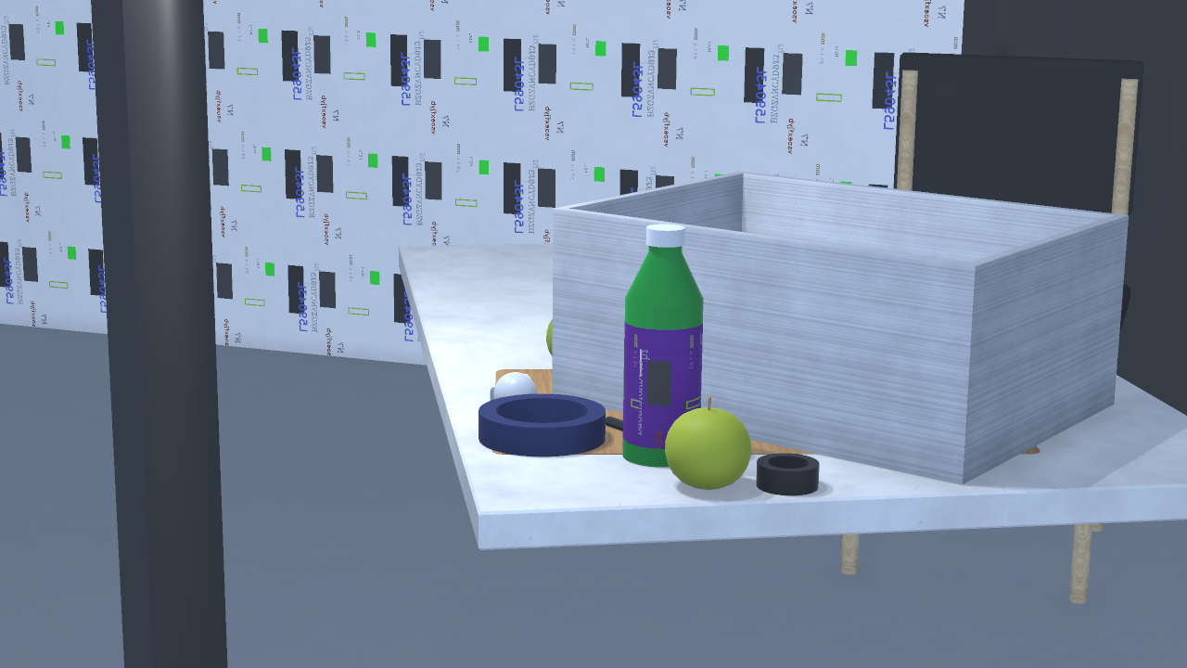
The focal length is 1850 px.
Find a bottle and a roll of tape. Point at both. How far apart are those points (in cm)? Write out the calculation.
Bottle: pixel (660, 347), depth ≈ 142.9 cm
Roll of tape: pixel (542, 438), depth ≈ 147.2 cm
Offset across the image ≈ 11.8 cm
Depth offset = 147.2 − 142.9 = 4.3 cm
Total distance = √(offset across the image² + depth offset²) = √(11.8² + 4.3²) = 12.6 cm
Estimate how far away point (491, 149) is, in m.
4.35
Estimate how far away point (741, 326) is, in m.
1.51
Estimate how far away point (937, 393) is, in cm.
141.6
